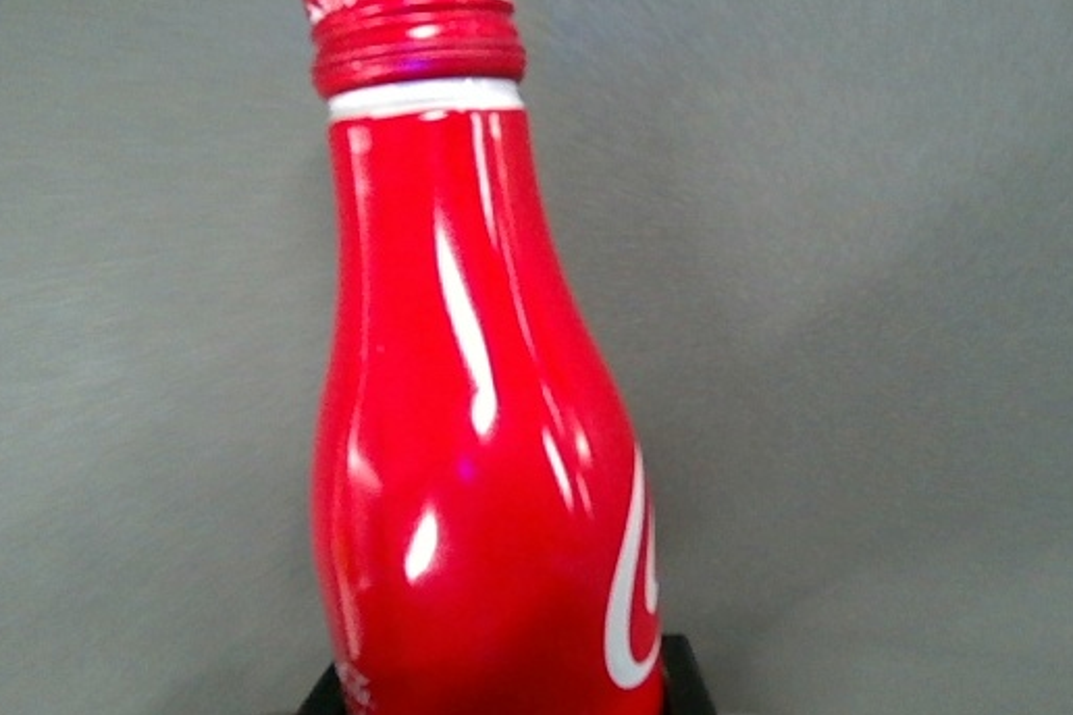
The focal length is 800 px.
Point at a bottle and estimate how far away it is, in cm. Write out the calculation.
Position in the image: (483, 510)
Edges: (321, 423), (621, 405)
Size in the image = √((621 − 321)² + (423 − 405)²) = 301 px
Real size ≈ 4.1 cm
Distance from the camera = focal length × real size ÷ size in the image = 800 × 4.1 ÷ 301 = 10.9 cm
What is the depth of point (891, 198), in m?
0.158
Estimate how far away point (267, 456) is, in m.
0.158
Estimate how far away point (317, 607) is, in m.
0.165
